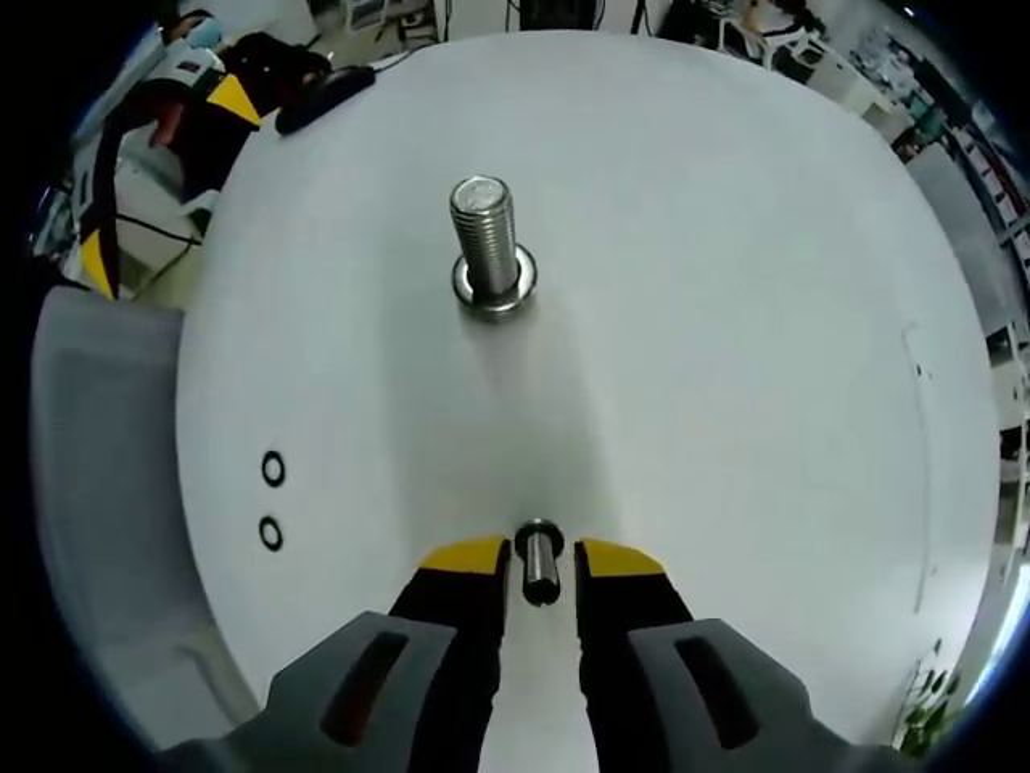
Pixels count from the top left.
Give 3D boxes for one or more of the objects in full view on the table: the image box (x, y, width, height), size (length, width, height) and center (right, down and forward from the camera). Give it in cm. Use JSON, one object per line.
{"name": "large silver bolt", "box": [449, 176, 87, 143], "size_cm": [3.4, 2.6, 6.7], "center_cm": [-1.0, -4.6, 12.2]}

